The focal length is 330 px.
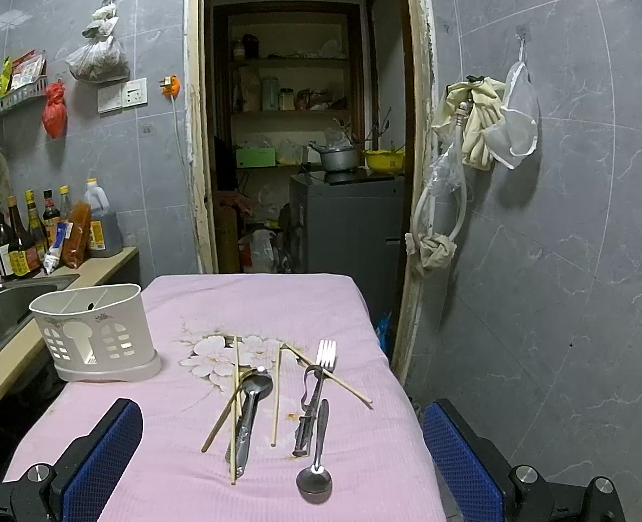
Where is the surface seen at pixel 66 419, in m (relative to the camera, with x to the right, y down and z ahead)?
(-0.326, 0.196, 0.298)

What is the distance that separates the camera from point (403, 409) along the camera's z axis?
38.3cm

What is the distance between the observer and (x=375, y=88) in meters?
1.91

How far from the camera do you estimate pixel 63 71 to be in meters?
0.72

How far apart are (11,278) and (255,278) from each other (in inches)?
32.38

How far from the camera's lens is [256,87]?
2.01 meters

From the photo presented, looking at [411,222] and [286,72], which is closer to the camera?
[411,222]

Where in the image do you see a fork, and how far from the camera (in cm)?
[321,374], 42.4 cm

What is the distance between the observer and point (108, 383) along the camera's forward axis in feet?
1.26

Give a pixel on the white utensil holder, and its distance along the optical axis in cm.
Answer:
(96,334), 35.8 cm

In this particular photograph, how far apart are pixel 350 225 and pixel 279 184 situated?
3.108 ft

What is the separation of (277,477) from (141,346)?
26.1cm

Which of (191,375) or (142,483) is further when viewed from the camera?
(191,375)

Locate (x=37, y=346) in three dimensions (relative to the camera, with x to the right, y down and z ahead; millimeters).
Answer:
(-524, 142, 437)

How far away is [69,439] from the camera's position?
26.9cm

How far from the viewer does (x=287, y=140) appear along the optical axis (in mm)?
2201

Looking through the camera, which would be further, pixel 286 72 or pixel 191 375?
pixel 286 72

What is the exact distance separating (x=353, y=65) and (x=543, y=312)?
1.94m

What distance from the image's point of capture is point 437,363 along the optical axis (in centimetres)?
118.9
